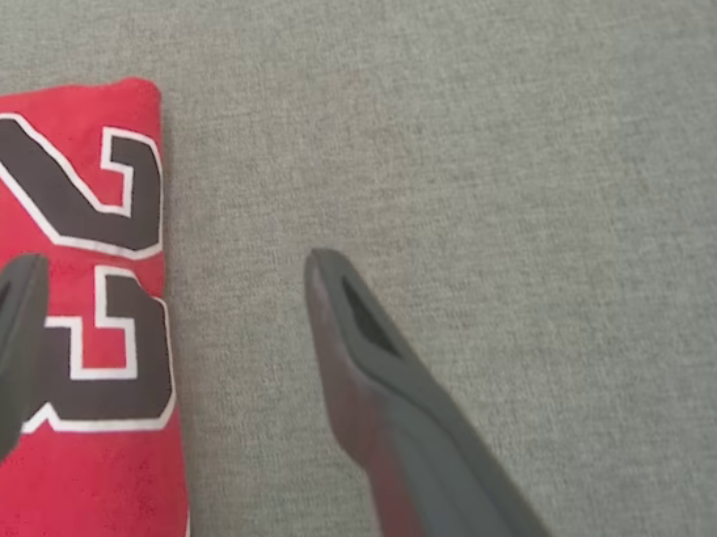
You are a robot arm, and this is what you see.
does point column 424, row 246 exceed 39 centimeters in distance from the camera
no

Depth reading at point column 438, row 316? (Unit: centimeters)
19.4 centimeters

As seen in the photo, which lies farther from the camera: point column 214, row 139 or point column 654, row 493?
point column 214, row 139

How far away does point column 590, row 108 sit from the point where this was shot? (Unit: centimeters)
21.9 centimeters

